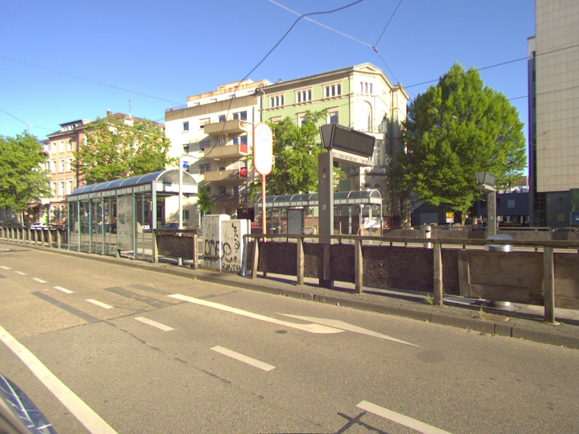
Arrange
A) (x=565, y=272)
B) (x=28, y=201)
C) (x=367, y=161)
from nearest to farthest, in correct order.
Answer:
1. (x=565, y=272)
2. (x=367, y=161)
3. (x=28, y=201)

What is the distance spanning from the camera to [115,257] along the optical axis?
1413cm

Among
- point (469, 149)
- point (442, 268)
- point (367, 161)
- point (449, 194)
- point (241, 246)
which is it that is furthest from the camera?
point (449, 194)

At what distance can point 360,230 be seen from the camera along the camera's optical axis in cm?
2003

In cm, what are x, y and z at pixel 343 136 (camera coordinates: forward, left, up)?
(729, -111, 159)

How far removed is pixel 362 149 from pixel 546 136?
33714 millimetres

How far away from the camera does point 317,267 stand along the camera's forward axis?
7.13 m

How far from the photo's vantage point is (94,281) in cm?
914

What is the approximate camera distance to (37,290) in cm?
798

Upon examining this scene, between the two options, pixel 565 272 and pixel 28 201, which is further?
pixel 28 201

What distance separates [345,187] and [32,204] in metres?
57.7

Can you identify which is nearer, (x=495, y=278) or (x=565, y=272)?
(x=565, y=272)

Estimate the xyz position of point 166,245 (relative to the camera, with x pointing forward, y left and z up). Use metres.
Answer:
(11.10, 3.74, -0.84)

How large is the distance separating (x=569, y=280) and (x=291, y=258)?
4.71 m

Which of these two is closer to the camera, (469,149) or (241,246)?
(241,246)

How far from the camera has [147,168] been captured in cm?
4252

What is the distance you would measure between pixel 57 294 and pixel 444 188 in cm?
2796

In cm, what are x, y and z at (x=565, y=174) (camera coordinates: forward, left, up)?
(3153, -2478, 368)

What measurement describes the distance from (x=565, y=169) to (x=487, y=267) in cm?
3479

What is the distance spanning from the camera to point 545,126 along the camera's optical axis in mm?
32648

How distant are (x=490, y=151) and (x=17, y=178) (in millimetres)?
61713

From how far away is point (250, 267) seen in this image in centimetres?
864

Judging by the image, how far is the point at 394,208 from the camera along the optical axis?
131 feet
